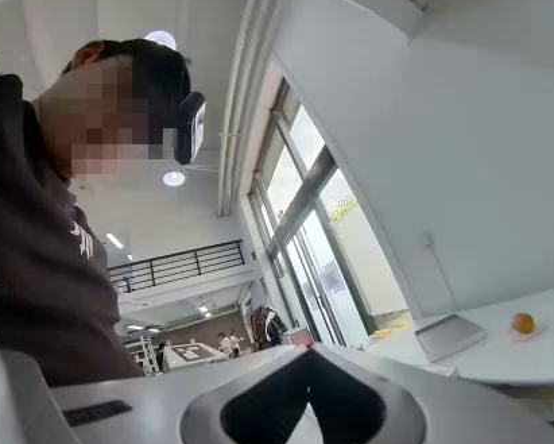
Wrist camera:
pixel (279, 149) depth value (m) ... 4.08
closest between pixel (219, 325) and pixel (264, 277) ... pixel (264, 277)
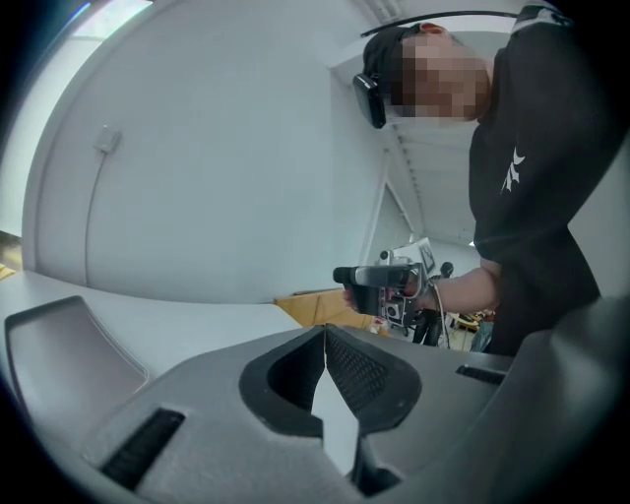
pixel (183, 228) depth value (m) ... 0.50
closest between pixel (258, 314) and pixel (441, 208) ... pixel (258, 314)
